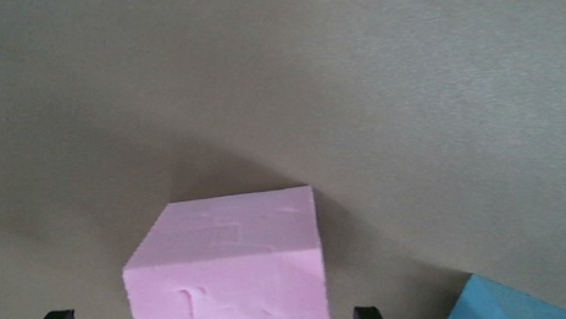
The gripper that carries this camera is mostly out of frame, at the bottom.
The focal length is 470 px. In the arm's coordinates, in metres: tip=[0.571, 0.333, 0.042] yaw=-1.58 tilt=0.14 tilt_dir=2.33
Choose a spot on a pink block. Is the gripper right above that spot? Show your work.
Pink block: at (233, 304)
Where the gripper would land: (214, 317)
Offset right in the picture ~ 0.009 m
Offset up in the picture ~ 0.015 m
Picture right, in the arm's axes = (cos(yaw), sin(yaw)) = (cos(-1.58), sin(-1.58)) = (-0.009, -1.000)
Picture up, in the arm's axes = (-sin(yaw), cos(yaw)) = (1.000, -0.009)
Move = offset right * picture right + offset up * picture up = 0.009 * (-0.009, -1.000) + 0.015 * (1.000, -0.009) = (0.015, -0.009) m
New position = tip + move = (0.571, 0.333) + (0.015, -0.009) = (0.586, 0.324) m
Length of the move = sqrt(0.015**2 + (-0.009)**2) = 0.017 m
Lined up (within 0.02 m)? 0.017 < 0.02, so yes
